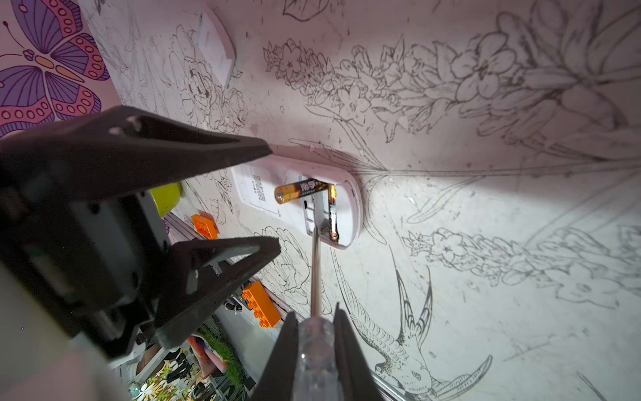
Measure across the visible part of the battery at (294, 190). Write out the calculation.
Real span ≈ 3.4 cm
Opposite edges: (274, 197), (322, 181)
Span in pixels = √((322 − 274)² + (197 − 181)²) = 51 px
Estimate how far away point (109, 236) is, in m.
0.099
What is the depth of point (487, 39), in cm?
8.6
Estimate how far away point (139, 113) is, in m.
0.117
